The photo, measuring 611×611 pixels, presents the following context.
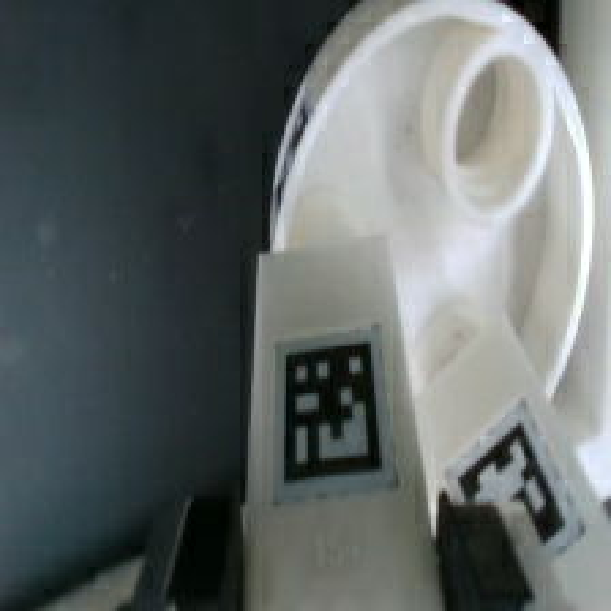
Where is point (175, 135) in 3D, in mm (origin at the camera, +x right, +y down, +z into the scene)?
(-45, -31, 144)

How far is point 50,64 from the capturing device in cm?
13.5

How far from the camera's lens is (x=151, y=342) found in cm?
16.2

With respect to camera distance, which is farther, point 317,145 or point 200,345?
point 200,345

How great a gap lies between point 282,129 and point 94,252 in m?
0.070

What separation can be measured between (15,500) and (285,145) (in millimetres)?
136

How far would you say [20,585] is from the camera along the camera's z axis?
0.184m

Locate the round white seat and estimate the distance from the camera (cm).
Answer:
[410, 165], 14.6 cm

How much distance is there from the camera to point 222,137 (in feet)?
0.478

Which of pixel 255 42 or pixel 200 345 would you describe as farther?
pixel 200 345

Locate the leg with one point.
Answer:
(334,383)

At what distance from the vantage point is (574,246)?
13.9 cm

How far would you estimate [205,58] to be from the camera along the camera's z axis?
0.456 feet

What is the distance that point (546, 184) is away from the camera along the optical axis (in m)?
0.150

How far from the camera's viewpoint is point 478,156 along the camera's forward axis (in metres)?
0.147

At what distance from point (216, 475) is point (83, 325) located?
61mm

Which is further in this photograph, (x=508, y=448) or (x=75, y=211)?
(x=75, y=211)

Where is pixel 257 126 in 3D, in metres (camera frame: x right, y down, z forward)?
(-0.018, -0.033, 0.146)
